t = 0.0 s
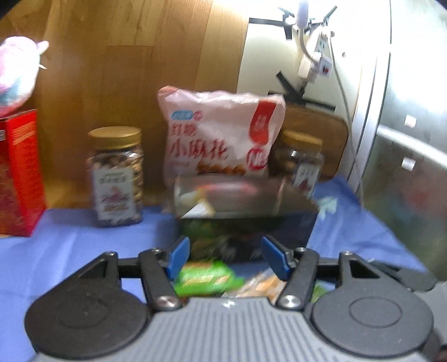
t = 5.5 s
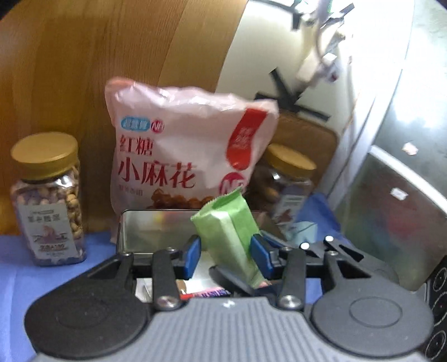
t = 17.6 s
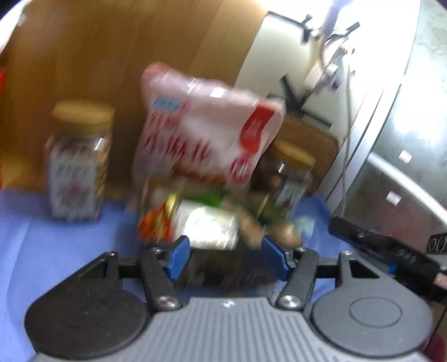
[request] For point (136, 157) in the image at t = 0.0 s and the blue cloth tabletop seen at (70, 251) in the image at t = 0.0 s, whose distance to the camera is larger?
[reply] point (136, 157) in the image at t = 0.0 s
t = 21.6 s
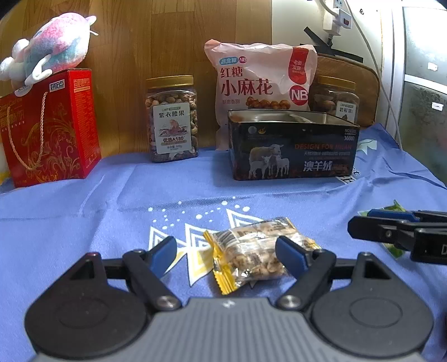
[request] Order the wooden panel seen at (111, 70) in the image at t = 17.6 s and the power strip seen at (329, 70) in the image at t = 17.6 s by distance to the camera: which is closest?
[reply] the wooden panel
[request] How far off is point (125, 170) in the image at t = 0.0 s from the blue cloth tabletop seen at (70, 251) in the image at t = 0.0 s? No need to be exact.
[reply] around 15 cm
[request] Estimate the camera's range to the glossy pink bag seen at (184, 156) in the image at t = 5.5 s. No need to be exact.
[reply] around 24 cm
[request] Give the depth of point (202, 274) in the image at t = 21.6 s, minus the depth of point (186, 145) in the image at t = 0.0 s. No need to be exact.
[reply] -18 cm
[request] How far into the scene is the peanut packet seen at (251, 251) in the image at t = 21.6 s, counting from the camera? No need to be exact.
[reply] around 15 cm
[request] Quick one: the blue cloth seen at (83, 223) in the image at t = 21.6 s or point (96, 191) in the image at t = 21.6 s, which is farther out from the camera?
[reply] point (96, 191) in the image at t = 21.6 s
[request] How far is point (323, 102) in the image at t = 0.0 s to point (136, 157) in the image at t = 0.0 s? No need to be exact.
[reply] around 47 cm
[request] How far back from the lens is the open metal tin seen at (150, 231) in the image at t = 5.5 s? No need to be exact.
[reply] around 24 cm
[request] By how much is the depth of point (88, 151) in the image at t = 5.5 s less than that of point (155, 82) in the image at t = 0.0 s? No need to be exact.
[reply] 9 cm
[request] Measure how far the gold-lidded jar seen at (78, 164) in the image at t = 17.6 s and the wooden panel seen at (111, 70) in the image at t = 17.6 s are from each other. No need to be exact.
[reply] around 15 cm
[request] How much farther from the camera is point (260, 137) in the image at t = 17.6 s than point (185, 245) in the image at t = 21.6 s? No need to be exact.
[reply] 16 cm
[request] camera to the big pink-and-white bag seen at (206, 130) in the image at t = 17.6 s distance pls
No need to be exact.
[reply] around 29 cm
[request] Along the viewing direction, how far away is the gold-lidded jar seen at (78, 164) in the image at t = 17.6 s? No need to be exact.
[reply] around 20 cm
